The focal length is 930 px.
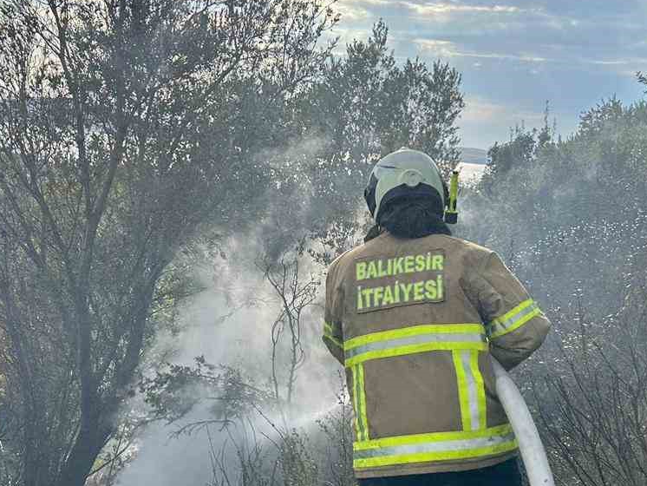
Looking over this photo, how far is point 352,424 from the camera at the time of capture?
17.0 feet

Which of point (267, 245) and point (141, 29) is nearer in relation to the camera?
point (141, 29)

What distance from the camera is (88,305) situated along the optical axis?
7.20 metres

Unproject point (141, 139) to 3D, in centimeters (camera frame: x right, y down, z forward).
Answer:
(-136, -77, 695)

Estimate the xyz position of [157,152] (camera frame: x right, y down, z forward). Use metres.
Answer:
(-1.26, -0.68, 7.03)

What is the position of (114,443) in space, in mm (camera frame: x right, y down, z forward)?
(-1936, 1855, 8441)

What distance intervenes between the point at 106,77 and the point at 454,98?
7429 mm

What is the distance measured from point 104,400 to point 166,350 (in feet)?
3.25

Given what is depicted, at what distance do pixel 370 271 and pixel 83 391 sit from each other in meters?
4.23

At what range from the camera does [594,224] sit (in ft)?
43.1

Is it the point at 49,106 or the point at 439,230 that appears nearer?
the point at 439,230

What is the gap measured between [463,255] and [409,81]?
9.97m

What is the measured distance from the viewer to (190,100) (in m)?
7.09

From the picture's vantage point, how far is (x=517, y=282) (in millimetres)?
3484

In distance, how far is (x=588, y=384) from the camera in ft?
17.3

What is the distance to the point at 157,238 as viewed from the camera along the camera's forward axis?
7.14m

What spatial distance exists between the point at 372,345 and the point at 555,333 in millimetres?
4346

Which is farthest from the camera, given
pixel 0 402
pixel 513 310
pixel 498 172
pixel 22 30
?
pixel 498 172

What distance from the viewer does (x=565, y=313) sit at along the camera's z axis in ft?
29.4

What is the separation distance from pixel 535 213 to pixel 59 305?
1124 centimetres

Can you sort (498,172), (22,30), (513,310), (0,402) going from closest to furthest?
1. (513,310)
2. (22,30)
3. (0,402)
4. (498,172)

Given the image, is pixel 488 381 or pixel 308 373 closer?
pixel 488 381

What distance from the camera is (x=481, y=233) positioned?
1653cm
